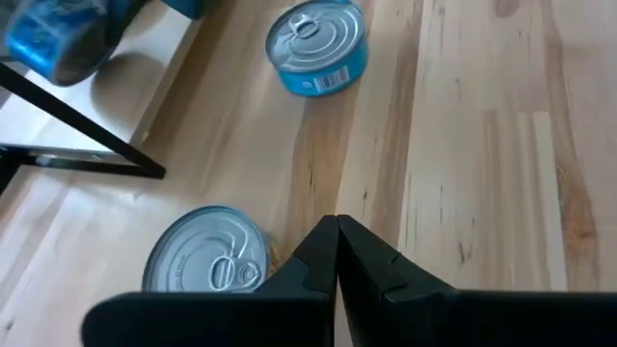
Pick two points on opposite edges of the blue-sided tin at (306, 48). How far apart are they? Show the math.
Actual span ≈ 8.2 cm
Opposite edges: (267, 54), (366, 41)
Span in the image = sqrt((366 - 267)^2 + (54 - 41)^2) = 100 px
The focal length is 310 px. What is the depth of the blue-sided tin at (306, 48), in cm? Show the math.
Depth = focal length * actual span / span in the image = 310 * 8.2 / 100 = 25.4 cm
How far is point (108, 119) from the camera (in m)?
0.262
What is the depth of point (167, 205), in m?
0.260
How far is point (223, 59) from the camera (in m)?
0.324
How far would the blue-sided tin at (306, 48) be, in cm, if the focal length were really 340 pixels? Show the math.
Depth = focal length * actual span / span in the image = 340 * 8.2 / 100 = 27.9 cm
